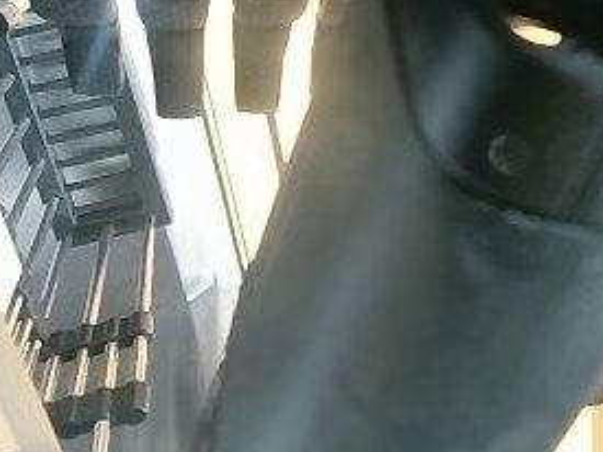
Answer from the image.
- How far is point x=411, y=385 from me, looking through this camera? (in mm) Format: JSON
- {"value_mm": 64}
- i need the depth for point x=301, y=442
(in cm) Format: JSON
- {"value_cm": 7.0}
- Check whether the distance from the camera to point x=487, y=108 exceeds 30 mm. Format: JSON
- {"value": true}
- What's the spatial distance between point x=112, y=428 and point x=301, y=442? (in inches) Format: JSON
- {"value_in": 10.8}
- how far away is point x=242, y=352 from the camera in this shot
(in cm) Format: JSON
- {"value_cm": 7.4}
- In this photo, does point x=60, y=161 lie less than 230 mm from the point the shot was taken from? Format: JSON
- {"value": false}
